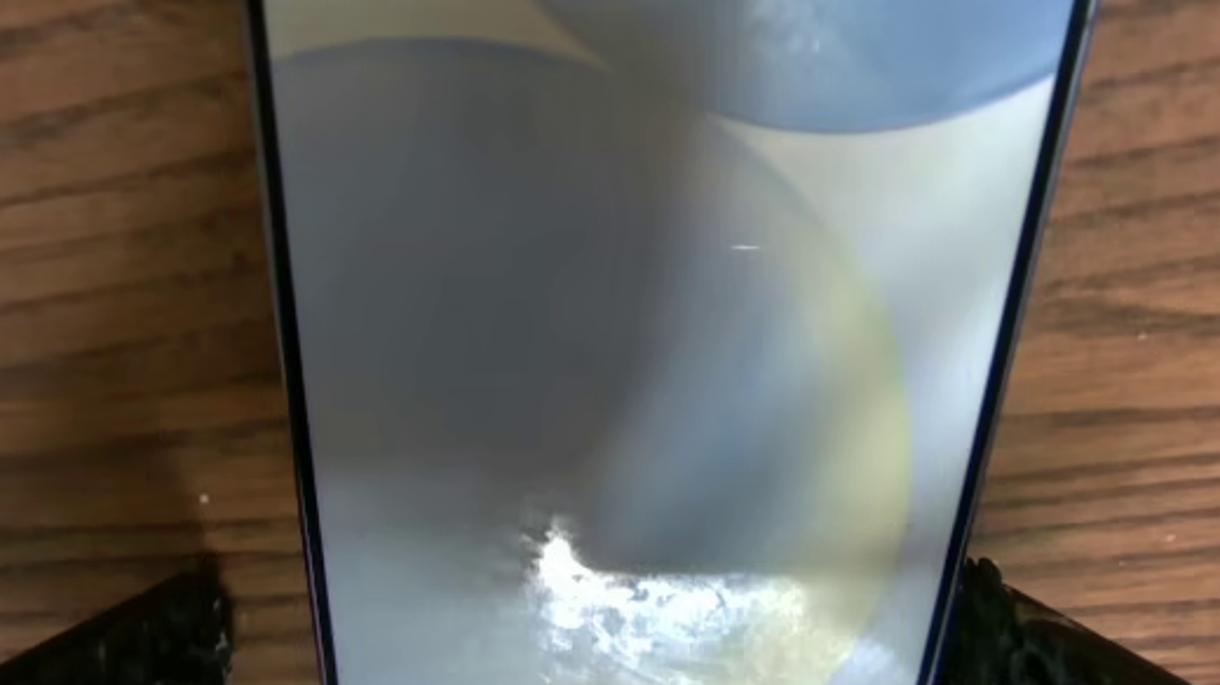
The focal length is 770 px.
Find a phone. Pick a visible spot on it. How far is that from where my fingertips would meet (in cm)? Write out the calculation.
Where the fingertips would meet: at (588, 616), depth ≈ 9.5 cm
Phone: at (658, 146), depth ≈ 7.1 cm
Forward = object depth - fingertip depth = 7.1 - 9.5 = -2.4 cm
Right of the fingertips ≈ 0.7 cm
Down from the fingertips ≈ -5.2 cm
Total distance = sqrt(forward^2 + right^2 + down^2) = sqrt((-2.4)^2 + 0.7^2 + (-5.2)^2) = 5.8 cm
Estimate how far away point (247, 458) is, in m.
0.089
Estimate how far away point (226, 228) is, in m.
0.080
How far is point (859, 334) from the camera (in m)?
0.080
